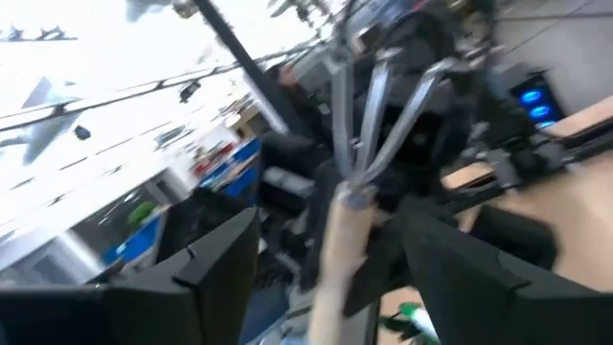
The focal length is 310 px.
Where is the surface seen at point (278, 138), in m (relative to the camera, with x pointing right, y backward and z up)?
(-0.019, -0.222, 0.023)

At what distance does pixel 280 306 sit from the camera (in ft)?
5.146

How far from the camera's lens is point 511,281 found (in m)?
0.061

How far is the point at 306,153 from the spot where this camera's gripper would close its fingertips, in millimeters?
116

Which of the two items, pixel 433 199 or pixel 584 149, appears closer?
pixel 433 199

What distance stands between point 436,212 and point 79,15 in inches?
122.12

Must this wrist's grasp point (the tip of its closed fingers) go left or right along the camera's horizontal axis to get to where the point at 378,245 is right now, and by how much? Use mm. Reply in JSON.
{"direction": "right", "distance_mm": 22}

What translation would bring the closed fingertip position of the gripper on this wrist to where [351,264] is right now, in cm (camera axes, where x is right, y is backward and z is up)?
(0.9, -2.6, -2.2)

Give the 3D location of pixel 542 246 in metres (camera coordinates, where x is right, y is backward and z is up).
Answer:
(0.125, -0.162, -0.040)

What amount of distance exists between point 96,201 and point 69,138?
0.895 meters

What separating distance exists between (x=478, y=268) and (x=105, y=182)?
5.103 meters

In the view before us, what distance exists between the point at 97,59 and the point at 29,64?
56.5cm

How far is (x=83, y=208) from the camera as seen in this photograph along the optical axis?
4152mm

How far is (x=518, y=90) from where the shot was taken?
1.994 m

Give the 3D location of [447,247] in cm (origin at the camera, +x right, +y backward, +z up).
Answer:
(3.6, -7.8, -2.0)

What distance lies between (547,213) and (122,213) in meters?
4.916

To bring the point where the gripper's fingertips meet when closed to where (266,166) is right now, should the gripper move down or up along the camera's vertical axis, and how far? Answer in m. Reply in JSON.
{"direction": "up", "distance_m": 0.022}

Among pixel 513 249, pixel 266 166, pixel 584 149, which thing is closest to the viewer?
pixel 513 249

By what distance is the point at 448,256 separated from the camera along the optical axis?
7.8 cm

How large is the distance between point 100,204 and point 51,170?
0.707 m

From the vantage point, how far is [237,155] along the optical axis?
4955 mm

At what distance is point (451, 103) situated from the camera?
17.9cm

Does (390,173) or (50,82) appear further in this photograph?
(50,82)

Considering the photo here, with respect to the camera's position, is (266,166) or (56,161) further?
(56,161)

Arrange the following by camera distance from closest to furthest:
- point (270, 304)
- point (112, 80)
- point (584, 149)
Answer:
point (584, 149) < point (270, 304) < point (112, 80)

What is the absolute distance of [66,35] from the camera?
2.411 meters

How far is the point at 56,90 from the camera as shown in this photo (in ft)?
9.150
